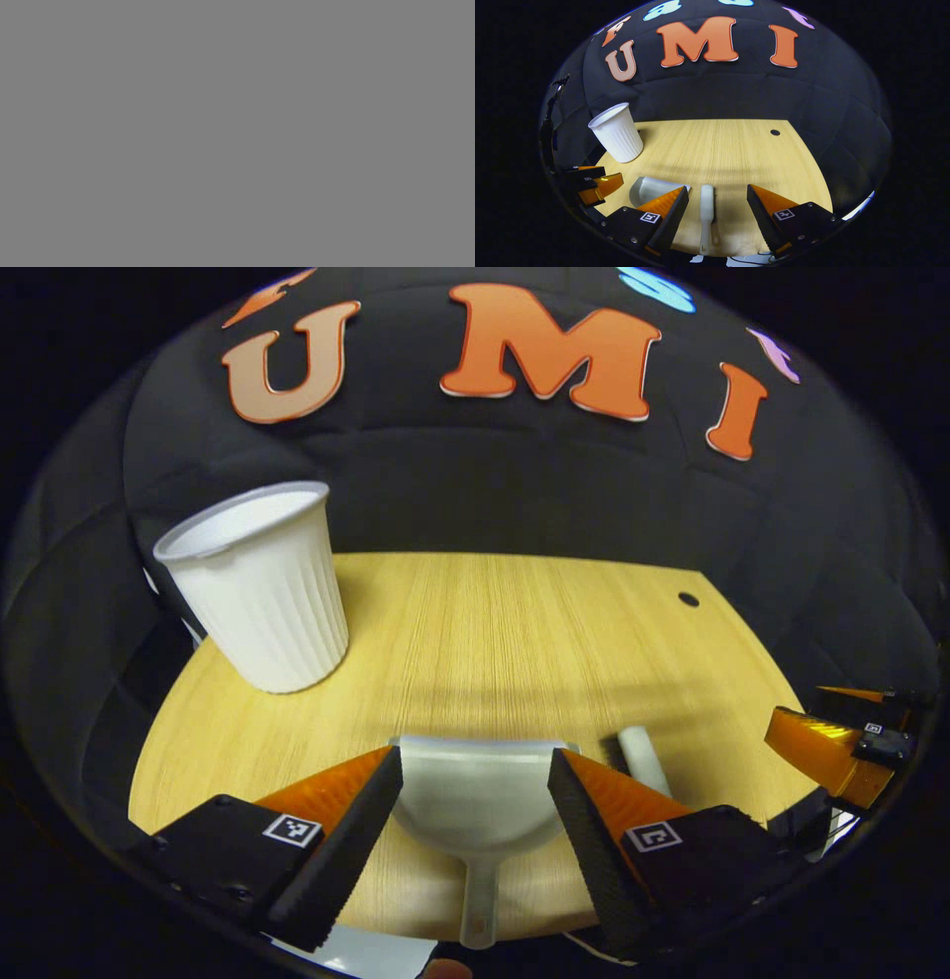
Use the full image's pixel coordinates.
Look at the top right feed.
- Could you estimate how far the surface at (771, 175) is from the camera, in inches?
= 11.6
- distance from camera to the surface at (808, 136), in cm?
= 59.5
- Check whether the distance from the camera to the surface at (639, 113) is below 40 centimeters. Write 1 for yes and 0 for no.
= 0
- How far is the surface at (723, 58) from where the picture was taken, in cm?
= 34.3
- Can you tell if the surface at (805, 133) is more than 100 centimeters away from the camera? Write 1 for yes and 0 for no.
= 0
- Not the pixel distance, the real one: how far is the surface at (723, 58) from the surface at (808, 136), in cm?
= 70.7
